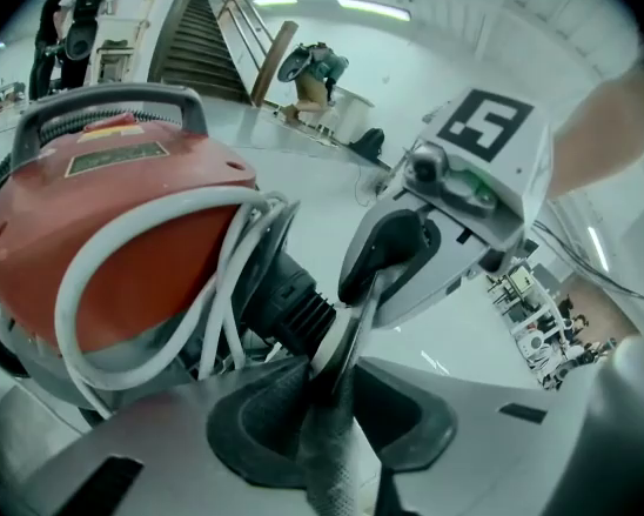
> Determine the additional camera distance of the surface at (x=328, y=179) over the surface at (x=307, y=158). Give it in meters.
0.31 m
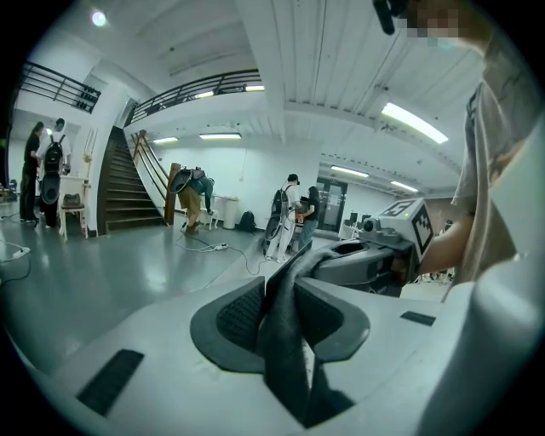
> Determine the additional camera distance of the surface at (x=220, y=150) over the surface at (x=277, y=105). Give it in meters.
1.61 m
